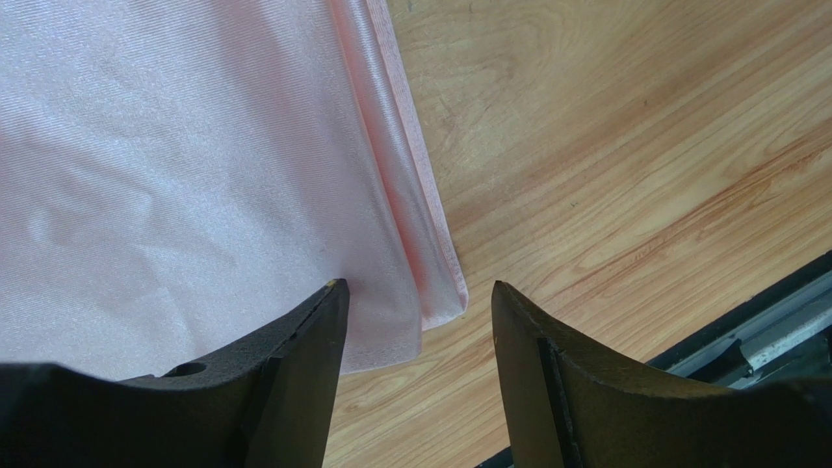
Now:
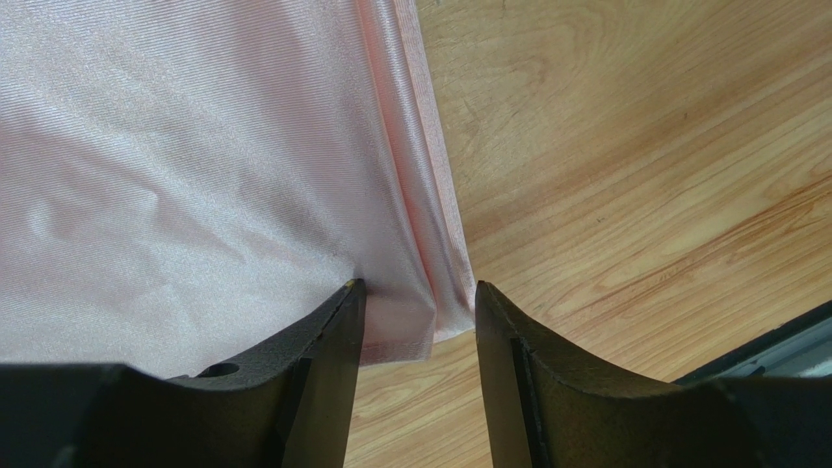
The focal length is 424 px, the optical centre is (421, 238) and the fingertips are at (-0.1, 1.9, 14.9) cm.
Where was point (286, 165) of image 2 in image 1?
[272, 163]
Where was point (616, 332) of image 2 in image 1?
[597, 311]
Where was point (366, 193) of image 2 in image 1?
[348, 188]
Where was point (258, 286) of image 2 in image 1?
[249, 287]
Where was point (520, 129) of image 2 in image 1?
[494, 122]
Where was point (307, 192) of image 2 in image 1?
[293, 189]
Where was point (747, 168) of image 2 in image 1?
[707, 150]
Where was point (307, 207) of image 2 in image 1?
[293, 203]
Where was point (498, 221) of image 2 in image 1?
[479, 210]
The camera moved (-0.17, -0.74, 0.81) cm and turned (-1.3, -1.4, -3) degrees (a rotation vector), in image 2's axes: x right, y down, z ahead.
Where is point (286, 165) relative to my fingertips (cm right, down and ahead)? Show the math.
Same point in image 1: (272, 163)
Lens distortion: small
Without the rotation = (272, 163) rotated by (1.3, 1.4, 3) degrees = (287, 146)
Parallax in y = 146 − 165 = -19 px
Pixels from centre = 146 − 238 = -92 px
Depth = (focal length × move down − pixels from centre × move ahead) ÷ parallax = (424 × (-0.74) − (-92) × 0.81) ÷ (-19) = (-313.76 − (-74.52)) ÷ (-19) = -239.24 ÷ (-19) = 12.6 cm
Right of the camera = (x − centre x) × depth ÷ focal length = (286 − 421) × 12.6 ÷ 424 = -4.0 cm
Down from the camera = (y − centre y) × depth ÷ focal length = (165 − 238) × 12.6 ÷ 424 = -2.2 cm
Offset = (right, down, depth) − fingertips = (-4.0, -2.2, 12.6) − (-0.1, 1.9, 14.9) = (-3.9, -4.1, -2.3) cm
Between the fingers? no
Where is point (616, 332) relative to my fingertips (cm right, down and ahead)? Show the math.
Same point in image 1: (597, 311)
Lens distortion: small
Without the rotation = (597, 311) rotated by (1.3, 1.4, 3) degrees = (605, 311)
Parallax in y = 311 − 332 = -21 px
Pixels from centre = 311 − 238 = 73 px
Depth = (focal length × move down − pixels from centre × move ahead) ÷ parallax = (424 × (-0.74) − 73 × 0.81) ÷ (-21) = (-313.76 − 59.13) ÷ (-21) = -372.89 ÷ (-21) = 17.8 cm
Right of the camera = (x − centre x) × depth ÷ focal length = (616 − 421) × 17.8 ÷ 424 = 8.2 cm
Down from the camera = (y − centre y) × depth ÷ focal length = (332 − 238) × 17.8 ÷ 424 = 3.9 cm
Offset = (right, down, depth) − fingertips = (8.2, 3.9, 17.8) − (-0.1, 1.9, 14.9) = (8.3, 2.0, 2.9) cm
Between the fingers? no
